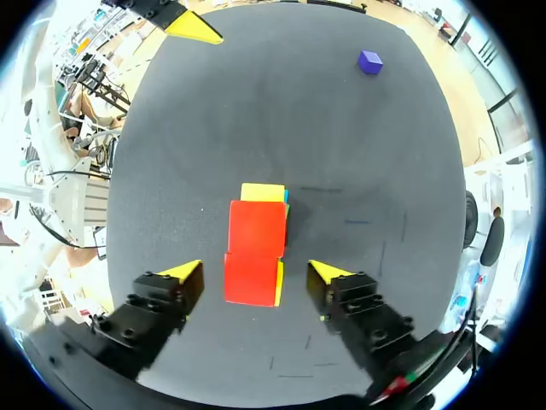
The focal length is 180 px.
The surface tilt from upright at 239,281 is 89 deg.
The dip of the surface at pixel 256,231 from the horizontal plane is 1 deg.
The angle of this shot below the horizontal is 85 deg.
